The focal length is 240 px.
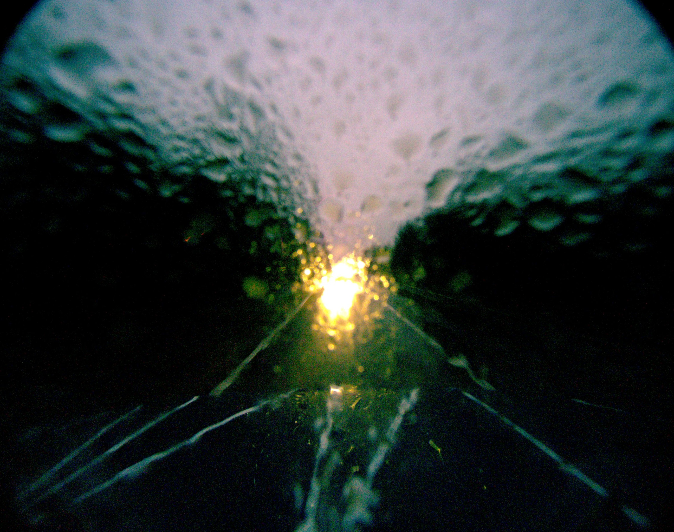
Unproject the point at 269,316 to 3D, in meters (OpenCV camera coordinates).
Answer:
(-2.52, 1.74, 8.61)

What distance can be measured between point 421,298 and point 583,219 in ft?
43.6

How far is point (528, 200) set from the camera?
21.2 m

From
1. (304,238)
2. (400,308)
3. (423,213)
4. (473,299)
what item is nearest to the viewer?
(400,308)

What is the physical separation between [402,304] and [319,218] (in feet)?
62.3

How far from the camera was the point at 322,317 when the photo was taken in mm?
7672

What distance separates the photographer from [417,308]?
879 cm

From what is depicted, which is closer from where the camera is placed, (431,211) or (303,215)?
(303,215)

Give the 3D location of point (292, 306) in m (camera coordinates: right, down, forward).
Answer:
(-2.00, 1.65, 10.25)

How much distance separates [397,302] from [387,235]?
7.88 m

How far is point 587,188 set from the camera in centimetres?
1881

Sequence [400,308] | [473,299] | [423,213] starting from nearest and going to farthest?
1. [400,308]
2. [473,299]
3. [423,213]

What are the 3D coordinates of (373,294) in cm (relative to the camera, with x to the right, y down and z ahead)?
(190, 141, 1287)

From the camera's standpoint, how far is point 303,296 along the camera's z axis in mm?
13723

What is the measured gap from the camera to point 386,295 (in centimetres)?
1245

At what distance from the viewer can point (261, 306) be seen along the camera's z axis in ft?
36.7

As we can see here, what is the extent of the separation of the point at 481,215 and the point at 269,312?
19.7 metres

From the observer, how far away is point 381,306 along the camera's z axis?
9.40 meters

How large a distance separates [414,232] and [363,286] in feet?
93.5

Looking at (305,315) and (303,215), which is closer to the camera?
(305,315)

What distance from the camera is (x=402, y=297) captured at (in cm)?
1174

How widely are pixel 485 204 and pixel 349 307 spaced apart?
1870cm
